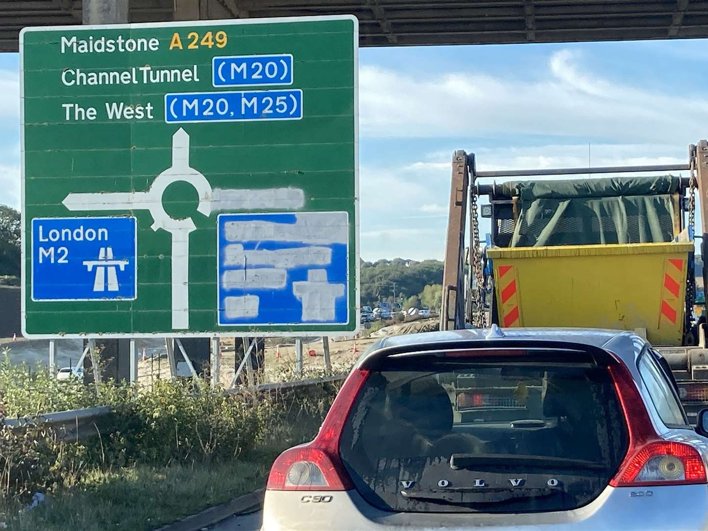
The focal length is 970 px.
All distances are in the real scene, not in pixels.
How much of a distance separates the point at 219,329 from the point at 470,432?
775 centimetres

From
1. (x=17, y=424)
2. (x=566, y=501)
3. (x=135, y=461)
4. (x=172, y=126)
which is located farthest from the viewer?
(x=172, y=126)

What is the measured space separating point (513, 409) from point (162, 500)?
5131mm

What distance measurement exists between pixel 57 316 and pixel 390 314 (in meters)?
62.4

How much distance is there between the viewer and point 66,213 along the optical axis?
11.6m

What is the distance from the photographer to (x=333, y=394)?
50.7ft

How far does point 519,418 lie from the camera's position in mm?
4134

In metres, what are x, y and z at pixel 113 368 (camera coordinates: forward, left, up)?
(13.60, 3.35, -1.44)

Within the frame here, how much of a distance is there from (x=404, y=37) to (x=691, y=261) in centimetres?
1415

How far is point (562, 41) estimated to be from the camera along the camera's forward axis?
23164 mm

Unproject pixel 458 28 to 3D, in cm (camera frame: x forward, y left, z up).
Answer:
(2273, -246, 557)

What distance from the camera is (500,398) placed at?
4268 mm

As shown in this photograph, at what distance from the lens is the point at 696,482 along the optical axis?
3.53 metres

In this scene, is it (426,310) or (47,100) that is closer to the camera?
(47,100)

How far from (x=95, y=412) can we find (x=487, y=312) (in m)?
4.76

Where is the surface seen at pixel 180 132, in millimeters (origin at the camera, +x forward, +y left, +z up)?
(11578, 2061, 1582)

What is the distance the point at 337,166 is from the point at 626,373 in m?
7.88

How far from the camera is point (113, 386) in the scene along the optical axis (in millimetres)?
10574

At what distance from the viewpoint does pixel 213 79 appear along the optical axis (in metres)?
11.6

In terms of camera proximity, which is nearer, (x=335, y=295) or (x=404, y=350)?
(x=404, y=350)

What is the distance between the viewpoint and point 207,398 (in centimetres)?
1109

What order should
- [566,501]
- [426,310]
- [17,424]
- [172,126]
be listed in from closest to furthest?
[566,501]
[17,424]
[172,126]
[426,310]
